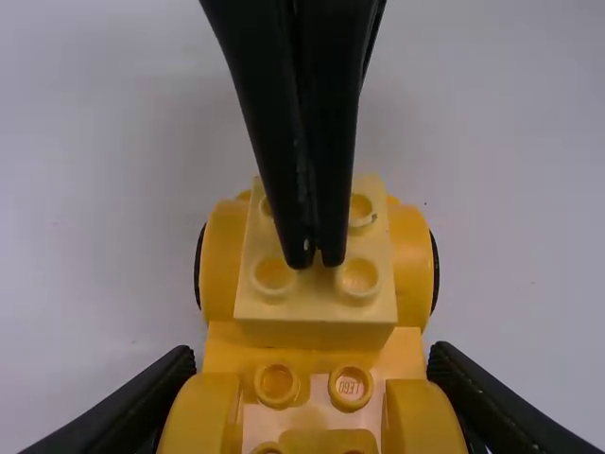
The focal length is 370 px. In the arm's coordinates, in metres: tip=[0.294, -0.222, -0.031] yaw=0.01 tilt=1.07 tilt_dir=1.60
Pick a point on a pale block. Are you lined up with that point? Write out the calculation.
Pale block: pixel (318, 306)
Going straight down, the gripper lands at: (312, 364)
Offset right in the picture ≈ 0.002 m
Offset up in the picture ≈ 0.003 m
Picture right, in the arm's axes = (cos(yaw), sin(yaw)) = (cos(0.01), sin(0.01)) = (1.000, 0.010)
Picture up, in the arm's axes = (-sin(yaw), cos(yaw)) = (-0.010, 1.000)
Move = offset right × picture right + offset up × picture up = 0.002 × (1.000, 0.010) + 0.003 × (-0.010, 1.000) = (0.002, 0.003) m
Target = tip + move = (0.294, -0.222) + (0.002, 0.003) = (0.296, -0.219) m
Distance to move = √(0.002² + 0.003²) = 0.004 m
Lined up (within 0.02 m)? 0.004 < 0.02, so yes
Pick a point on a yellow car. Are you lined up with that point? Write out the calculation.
Yellow car: pixel (224, 260)
Going straight down, the gripper lands at: (312, 364)
Offset right in the picture ≈ -0.020 m
Offset up in the picture ≈ 0.018 m
Picture right, in the arm's axes = (cos(yaw), sin(yaw)) = (cos(0.01), sin(0.01)) = (1.000, 0.010)
Picture up, in the arm's axes = (-sin(yaw), cos(yaw)) = (-0.010, 1.000)
Move = offset right × picture right + offset up × picture up = -0.020 × (1.000, 0.010) + 0.018 × (-0.010, 1.000) = (-0.020, 0.018) m
Target = tip + move = (0.294, -0.222) + (-0.020, 0.018) = (0.274, -0.204) m
Distance to move = √((-0.020)² + 0.018²) = 0.027 m
Lined up (within 0.02 m)? 0.027 ≥ 0.02, so no
